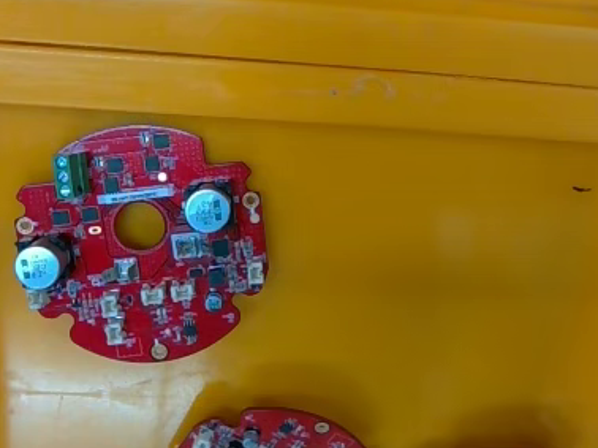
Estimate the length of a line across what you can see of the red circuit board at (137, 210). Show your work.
Physical size ≈ 9.2 cm
Endpoints: (125, 126), (159, 360)
Size in pixels = √((159 - 125)² + (360 - 126)²) = 236 px
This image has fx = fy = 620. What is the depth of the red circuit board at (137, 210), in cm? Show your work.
Depth = focal length · physical size / size in pixels = 620 · 9.2 / 236 = 24.2 cm
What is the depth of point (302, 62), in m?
0.159
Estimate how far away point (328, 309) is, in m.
0.260
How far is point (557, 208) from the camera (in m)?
0.250
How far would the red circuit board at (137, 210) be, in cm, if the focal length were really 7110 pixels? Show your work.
Depth = focal length · physical size / size in pixels = 7110 · 9.2 / 236 = 277.2 cm
